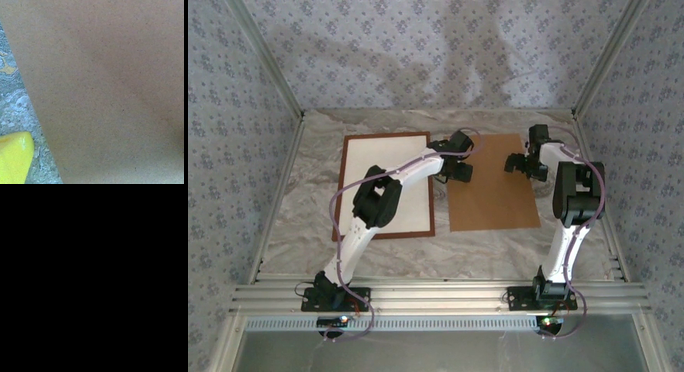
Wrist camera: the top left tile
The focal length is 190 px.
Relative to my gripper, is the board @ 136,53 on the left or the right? Confirmed: right.
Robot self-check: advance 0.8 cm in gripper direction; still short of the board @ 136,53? yes
